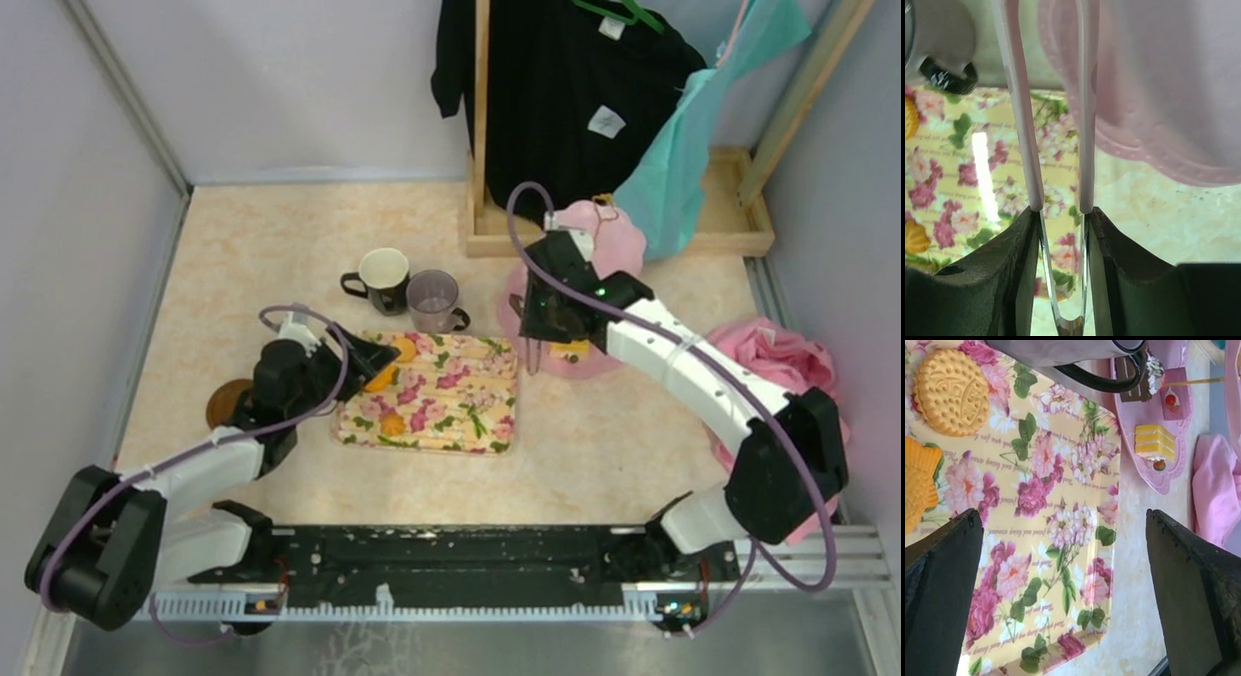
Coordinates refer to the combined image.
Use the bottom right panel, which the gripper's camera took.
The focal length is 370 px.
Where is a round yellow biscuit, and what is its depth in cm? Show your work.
Pixel: (951, 391)
Endpoints: (951, 349), (951, 436)
Size in the image = 436 − 349 = 87 px
Actual size ≈ 4.8 cm
Depth = focal length × actual size / size in the image = 370 × 4.8 / 87 = 20.4 cm
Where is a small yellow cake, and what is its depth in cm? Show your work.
Pixel: (1155, 440)
Endpoints: (1156, 424), (1156, 463)
Size in the image = 463 − 424 = 39 px
Actual size ≈ 4.5 cm
Depth = focal length × actual size / size in the image = 370 × 4.5 / 39 = 42.7 cm
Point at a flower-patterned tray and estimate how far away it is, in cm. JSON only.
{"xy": [1070, 513], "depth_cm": 31.8}
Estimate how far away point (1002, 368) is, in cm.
24.3
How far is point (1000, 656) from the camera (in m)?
0.248
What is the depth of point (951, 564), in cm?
10.9
